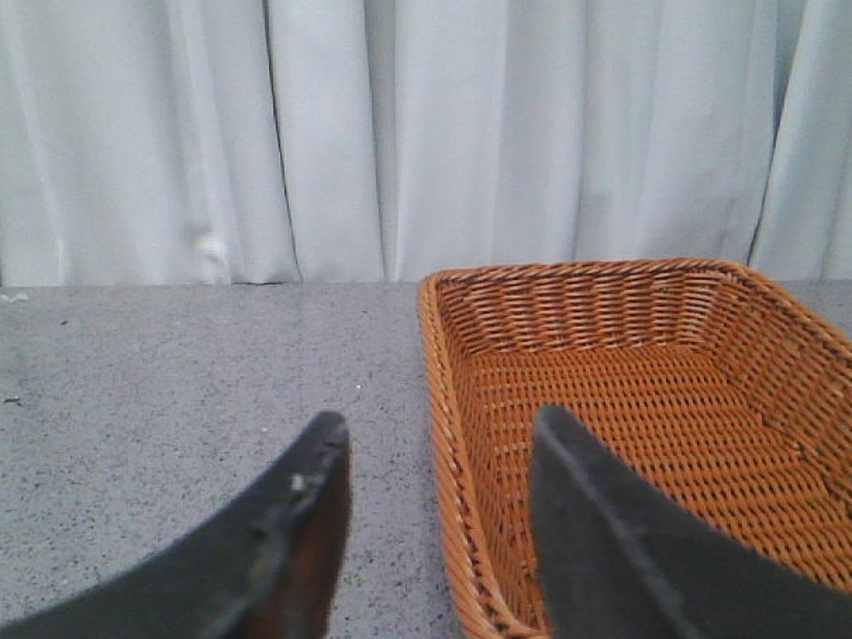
Relative to my gripper, is the brown basket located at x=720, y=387 on the left or the right? Reply in plain English.
The brown basket is positioned to the gripper's right.
If the end effector travels 29 inches straight along where it's pointed, does it stop short of the brown basket? (yes/no)
no
